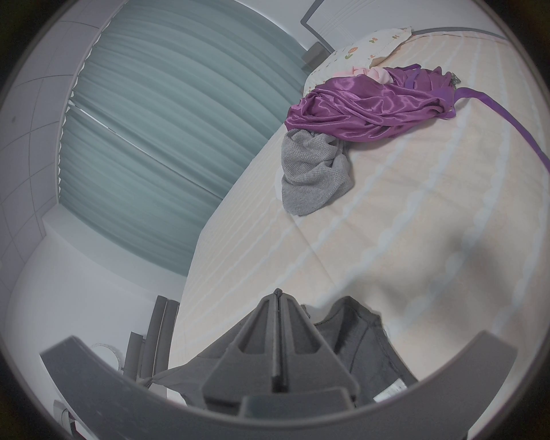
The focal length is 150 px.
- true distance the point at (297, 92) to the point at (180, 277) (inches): 117.0
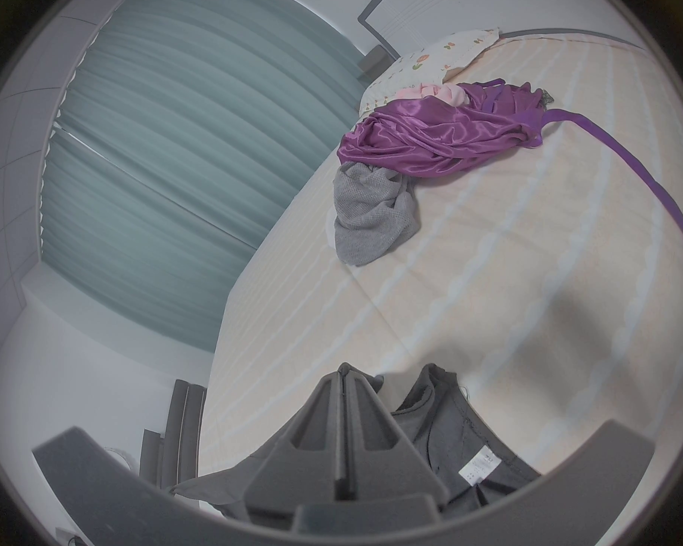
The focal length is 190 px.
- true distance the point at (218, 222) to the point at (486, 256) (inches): 65.6
